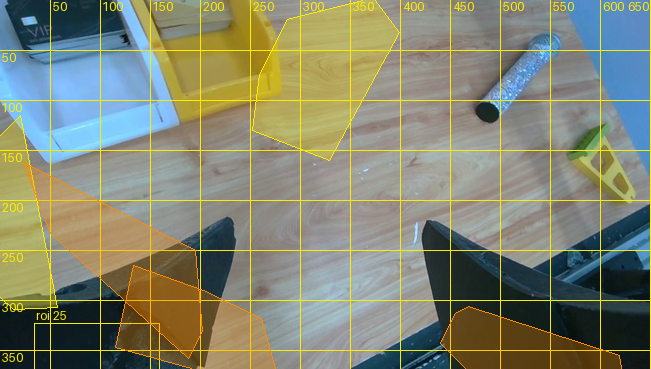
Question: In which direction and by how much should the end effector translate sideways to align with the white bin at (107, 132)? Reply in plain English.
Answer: Maybe 21.3 centimeters left.

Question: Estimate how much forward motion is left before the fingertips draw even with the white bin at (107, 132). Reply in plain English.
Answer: Around 15.7 centimeters forward.

